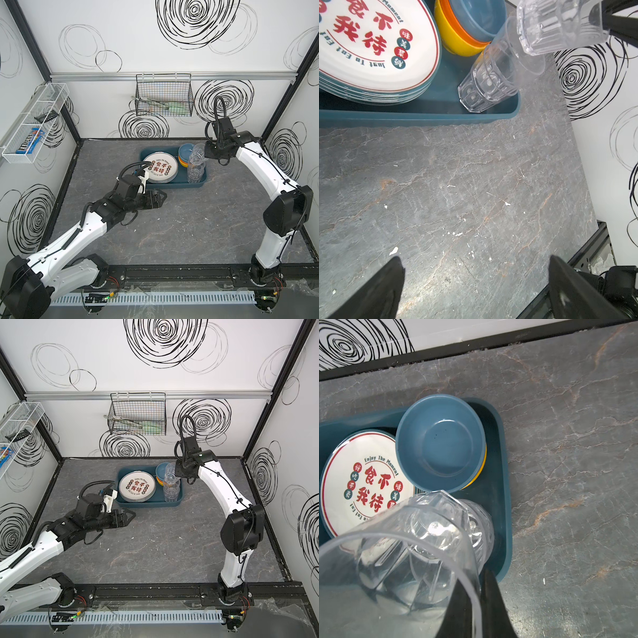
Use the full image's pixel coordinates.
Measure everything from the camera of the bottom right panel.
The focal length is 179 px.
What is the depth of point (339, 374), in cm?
42.1
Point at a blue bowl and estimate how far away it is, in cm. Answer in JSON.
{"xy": [441, 443], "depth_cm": 26.2}
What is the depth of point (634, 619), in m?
0.253
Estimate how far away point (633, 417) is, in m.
0.277
